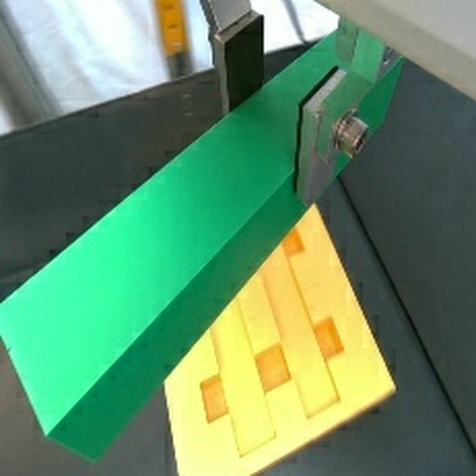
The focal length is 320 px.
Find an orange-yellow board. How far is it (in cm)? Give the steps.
Location: (293, 357)
Edge pixels: (169, 408), (356, 299)
Size in pixels = √((356 − 169)² + (408 − 299)²) = 216 px
Real size ≈ 22.6 cm
Distance = focal length × real size ÷ size in pixels = 320 × 22.6 ÷ 216 = 33.5 cm
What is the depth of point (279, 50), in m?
0.421
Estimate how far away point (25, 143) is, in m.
0.371
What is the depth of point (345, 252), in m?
0.467
